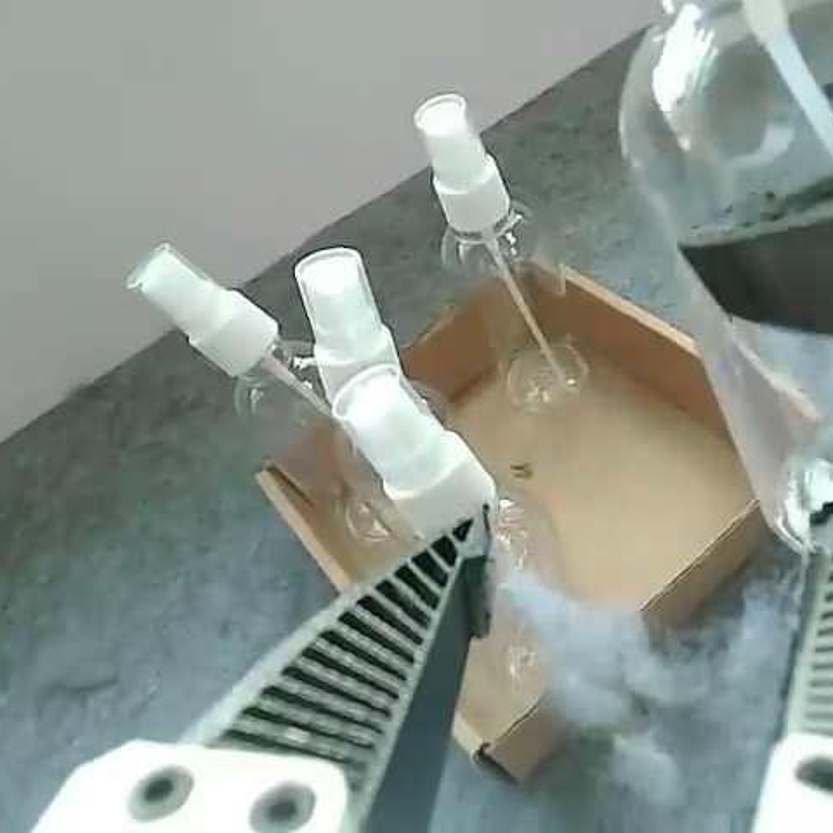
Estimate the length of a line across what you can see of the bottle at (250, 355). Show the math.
True span ~ 9.2 cm
Opposite edges: (163, 245), (331, 458)
Span in pixels = sqrt((331 - 163)**2 + (458 - 245)**2) = 271 px
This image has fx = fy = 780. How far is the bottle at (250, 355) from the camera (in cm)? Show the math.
Distance from the camera = focal length * true span / span in pixels = 780 * 9.2 / 271 = 26.5 cm
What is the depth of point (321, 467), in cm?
29.0
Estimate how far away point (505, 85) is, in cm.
48.0
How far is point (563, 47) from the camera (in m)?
0.485
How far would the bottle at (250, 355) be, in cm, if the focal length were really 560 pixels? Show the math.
Distance from the camera = focal length * true span / span in pixels = 560 * 9.2 / 271 = 19.0 cm
